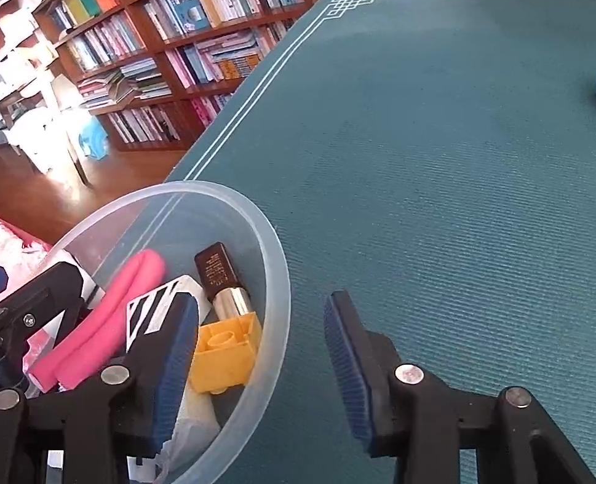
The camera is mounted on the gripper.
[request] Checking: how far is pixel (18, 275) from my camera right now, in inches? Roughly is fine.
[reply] The camera is 39 inches from pixel (18, 275).
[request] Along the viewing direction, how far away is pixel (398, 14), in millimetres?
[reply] About 377 millimetres from the camera.
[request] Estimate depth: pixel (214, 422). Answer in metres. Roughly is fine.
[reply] About 0.15 metres from the camera.
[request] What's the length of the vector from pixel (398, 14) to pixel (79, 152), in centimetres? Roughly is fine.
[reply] My estimate is 246 centimetres.
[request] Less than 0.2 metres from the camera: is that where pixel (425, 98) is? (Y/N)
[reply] N
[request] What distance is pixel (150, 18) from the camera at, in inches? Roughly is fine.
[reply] The camera is 51 inches from pixel (150, 18).
